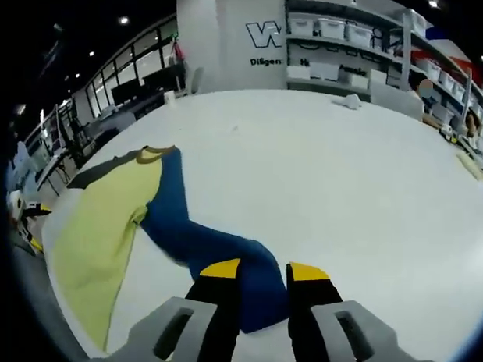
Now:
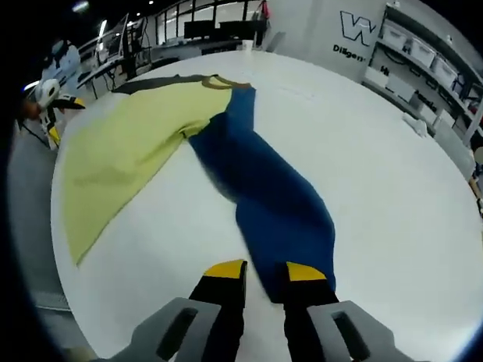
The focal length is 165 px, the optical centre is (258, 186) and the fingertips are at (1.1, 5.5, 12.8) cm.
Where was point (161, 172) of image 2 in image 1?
[131, 261]
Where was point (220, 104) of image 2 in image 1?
[154, 180]
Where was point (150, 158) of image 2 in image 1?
[119, 251]
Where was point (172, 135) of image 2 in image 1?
[127, 225]
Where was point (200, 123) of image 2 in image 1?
[143, 208]
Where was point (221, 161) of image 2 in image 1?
[170, 239]
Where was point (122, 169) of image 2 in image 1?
[102, 266]
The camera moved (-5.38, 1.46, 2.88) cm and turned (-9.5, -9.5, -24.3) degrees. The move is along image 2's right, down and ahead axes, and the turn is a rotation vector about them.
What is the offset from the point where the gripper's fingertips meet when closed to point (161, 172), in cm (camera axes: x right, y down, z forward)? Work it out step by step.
Same point in image 1: (131, 261)
Lens distortion: too large to triangulate
Depth by eye: about 16.9 cm
Right of the camera: about -11.3 cm
Down from the camera: about -1.6 cm
Offset = (right, down, depth) - fingertips = (-11.3, -1.6, 16.9) - (1.1, 5.5, 12.8) = (-12.4, -7.1, 4.1) cm
Would closing now pinch that exact spot? no
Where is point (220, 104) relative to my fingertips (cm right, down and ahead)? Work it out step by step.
Same point in image 1: (154, 180)
Lens distortion: too large to triangulate
Depth by eye: about 26.1 cm
Right of the camera: about -6.8 cm
Down from the camera: about -14.4 cm
Offset = (right, down, depth) - fingertips = (-6.8, -14.4, 26.1) - (1.1, 5.5, 12.8) = (-7.9, -19.9, 13.3) cm
Would closing now pinch that exact spot? no
